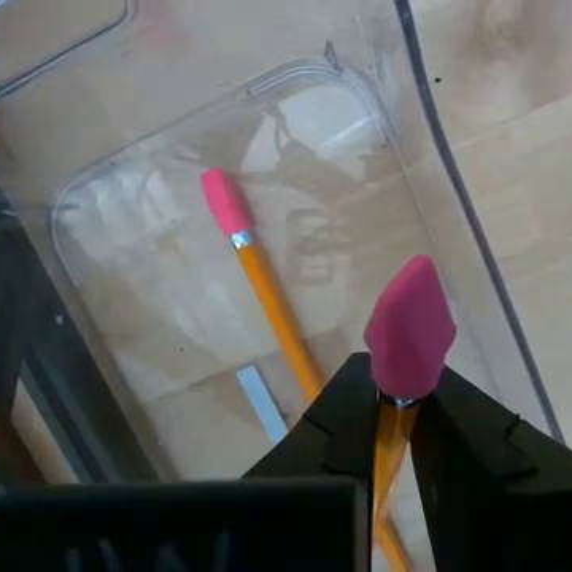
After a 0.15 m push forward along its pointing axis, is the end effector still shy of the bin at x=116, y=208? -> No.
In order to align with the bin at x=116, y=208, should the arm translate left or right? -> left
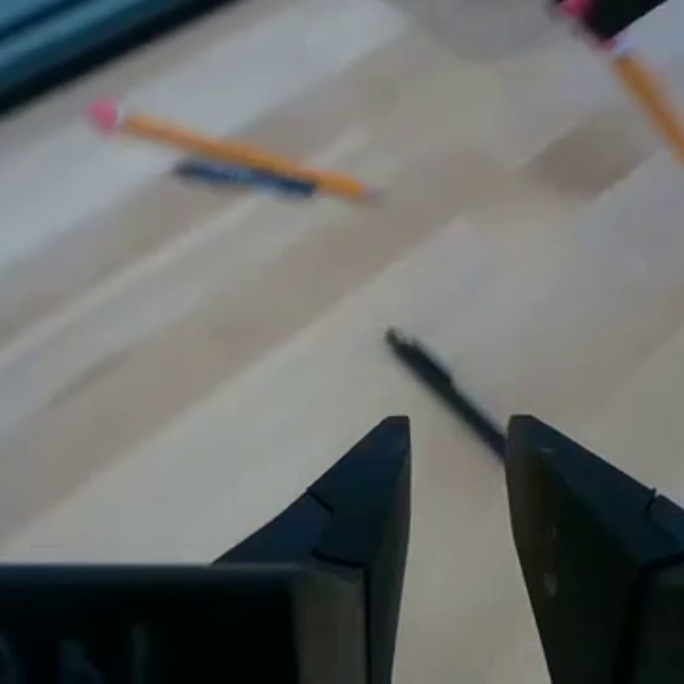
After a 0.16 m push forward along its pointing axis, is the end effector still shy of the black pen at x=443, y=388? -> Yes.
In order to align with the blue stick at x=246, y=181, should the arm translate left or right? -> left
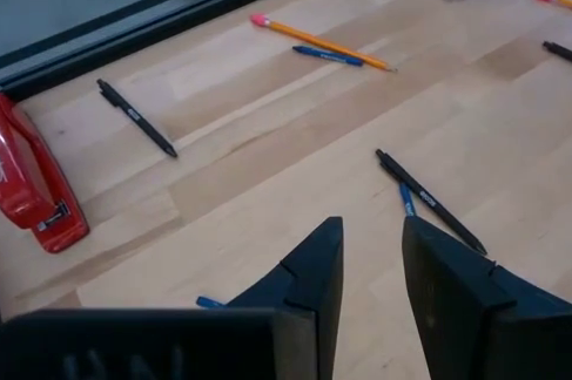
After a 0.5 m push forward along its pointing axis, is the end effector still shy of the pen at x=406, y=198? -> No.
In order to align with the pen at x=406, y=198, should the arm translate left or right? -> right
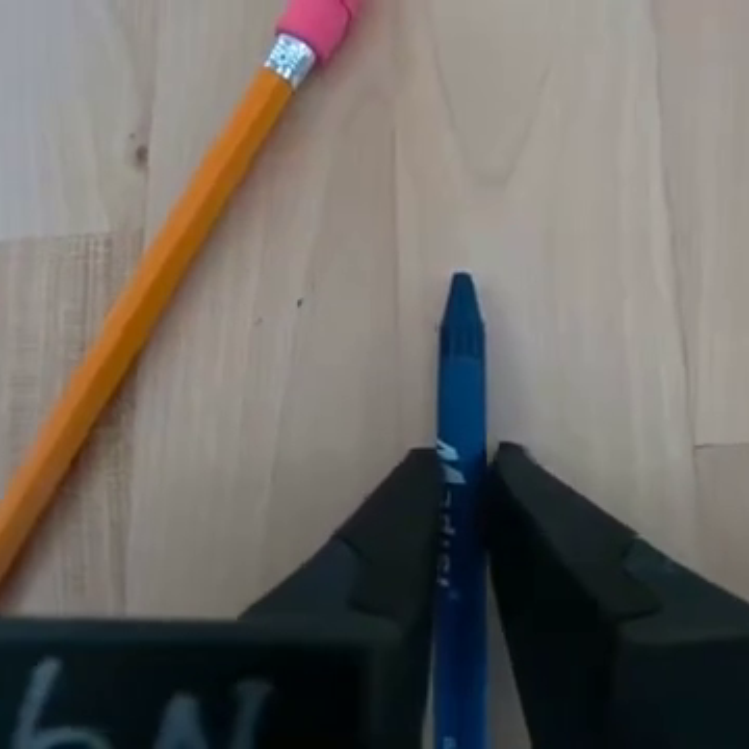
In order to align with the orange pencil at x=134, y=331, should the arm translate left or right? -> left
